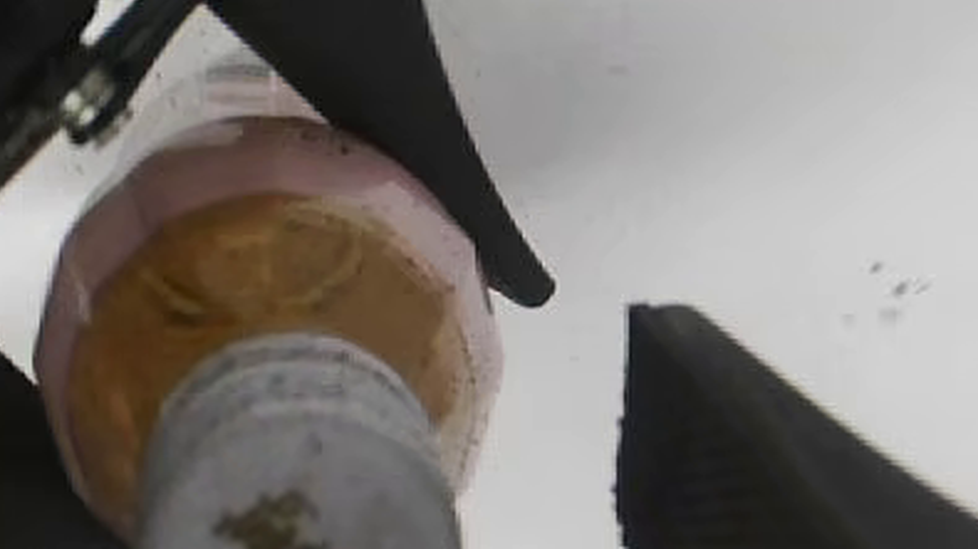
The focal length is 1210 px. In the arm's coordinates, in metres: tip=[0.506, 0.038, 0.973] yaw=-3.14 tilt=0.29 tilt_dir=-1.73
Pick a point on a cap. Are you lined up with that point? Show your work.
Cap: at (298, 535)
Where the gripper would land: (316, 403)
Gap right in the picture ~ -0.003 m
Gap up in the picture ~ -0.005 m
Picture right, in the arm's axes = (cos(yaw), sin(yaw)) = (cos(-3.14), sin(-3.14)) = (-1.000, -0.002)
Picture up, in the arm's axes = (-sin(yaw), cos(yaw)) = (0.002, -1.000)
Move = gap right * picture right + gap up * picture up = -0.003 * (-1.000, -0.002) + (-0.005) * (0.002, -1.000) = (0.003, 0.005) m
Target = tip + move = (0.506, 0.038) + (0.003, 0.005) = (0.509, 0.043) m
Length of the move = sqrt(0.003**2 + 0.005**2) = 0.006 m
Lined up (within 0.02 m)? 0.006 < 0.02, so yes
